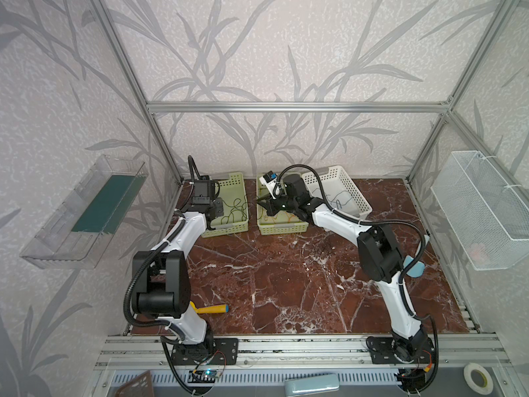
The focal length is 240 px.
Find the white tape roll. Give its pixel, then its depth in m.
(470, 367), 0.718 m
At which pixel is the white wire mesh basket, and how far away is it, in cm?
(494, 225), 64.1 cm
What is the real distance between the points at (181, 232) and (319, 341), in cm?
56.8
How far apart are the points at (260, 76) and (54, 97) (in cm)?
60.2
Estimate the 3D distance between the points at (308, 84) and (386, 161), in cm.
57.4
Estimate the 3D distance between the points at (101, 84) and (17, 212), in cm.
45.6
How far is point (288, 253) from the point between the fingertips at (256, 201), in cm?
24.7
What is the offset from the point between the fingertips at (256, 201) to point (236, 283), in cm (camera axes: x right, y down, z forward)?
-6.9, 30.2, -3.2
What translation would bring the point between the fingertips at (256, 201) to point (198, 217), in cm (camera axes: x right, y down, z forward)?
-11.6, 4.0, -29.6
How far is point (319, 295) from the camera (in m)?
0.868
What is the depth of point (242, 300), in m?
0.858
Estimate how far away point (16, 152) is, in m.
0.519
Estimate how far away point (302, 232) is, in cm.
102.8
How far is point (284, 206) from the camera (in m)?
0.831
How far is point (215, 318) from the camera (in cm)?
81.6
